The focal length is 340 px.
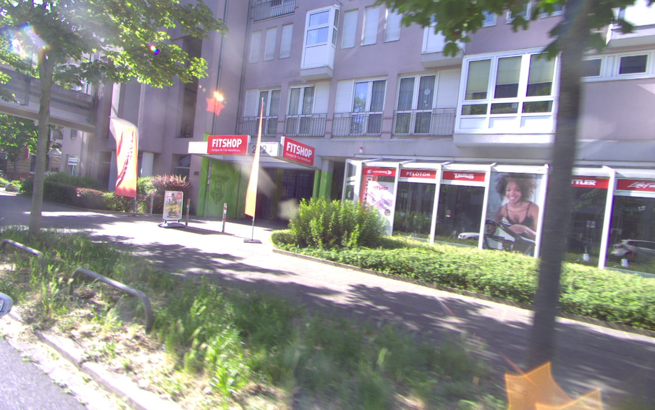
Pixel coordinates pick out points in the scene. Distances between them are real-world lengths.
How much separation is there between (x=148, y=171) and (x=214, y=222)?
5.50 metres

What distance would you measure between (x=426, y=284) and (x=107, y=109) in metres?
22.2

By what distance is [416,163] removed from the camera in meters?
12.3

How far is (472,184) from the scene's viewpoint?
9.68 meters

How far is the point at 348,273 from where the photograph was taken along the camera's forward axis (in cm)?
671

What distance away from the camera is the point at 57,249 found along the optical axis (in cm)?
547

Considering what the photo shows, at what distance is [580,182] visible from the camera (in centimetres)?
170

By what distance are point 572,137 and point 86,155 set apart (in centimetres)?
3062

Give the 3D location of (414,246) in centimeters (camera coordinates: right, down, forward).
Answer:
(192, 71, 756)

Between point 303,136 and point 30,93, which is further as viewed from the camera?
point 30,93

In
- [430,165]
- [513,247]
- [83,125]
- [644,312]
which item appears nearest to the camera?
[644,312]

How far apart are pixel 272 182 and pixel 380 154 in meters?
8.32

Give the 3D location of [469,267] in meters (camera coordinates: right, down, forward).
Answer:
(2.58, 0.93, 6.17)

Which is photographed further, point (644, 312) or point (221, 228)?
point (221, 228)

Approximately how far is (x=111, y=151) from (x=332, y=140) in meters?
14.0

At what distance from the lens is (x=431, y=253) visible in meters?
6.77

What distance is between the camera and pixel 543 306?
5352 millimetres

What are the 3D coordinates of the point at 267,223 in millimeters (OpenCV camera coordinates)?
(-3010, 439, 16417)

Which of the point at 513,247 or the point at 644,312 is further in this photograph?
the point at 513,247

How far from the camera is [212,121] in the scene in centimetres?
1566

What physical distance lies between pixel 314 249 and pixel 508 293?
13.3 feet

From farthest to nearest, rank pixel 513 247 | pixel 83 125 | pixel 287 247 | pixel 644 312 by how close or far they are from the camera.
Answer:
1. pixel 83 125
2. pixel 513 247
3. pixel 287 247
4. pixel 644 312

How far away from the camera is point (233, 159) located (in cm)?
1520
